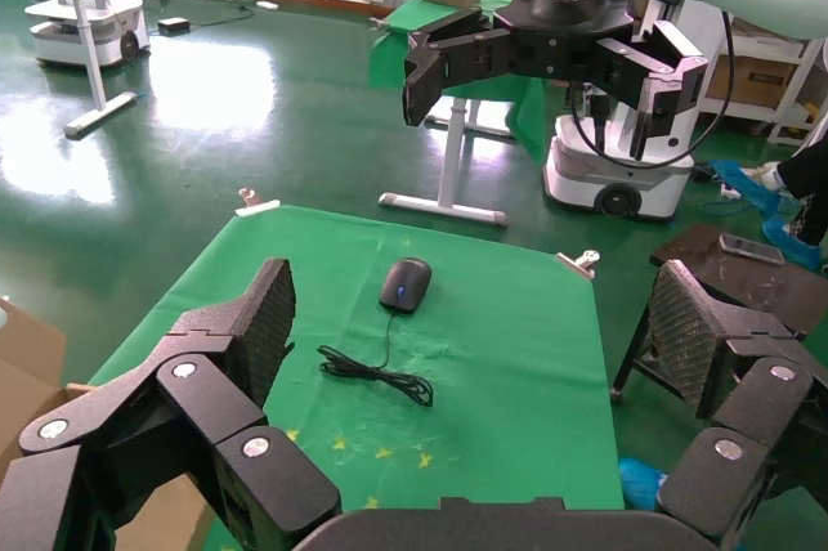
A grasp on the mouse located at (408,273) requires a jaw opening of about 0.061 m.
From where the picture was taken, the mouse located at (408,273) is about 0.814 m away.
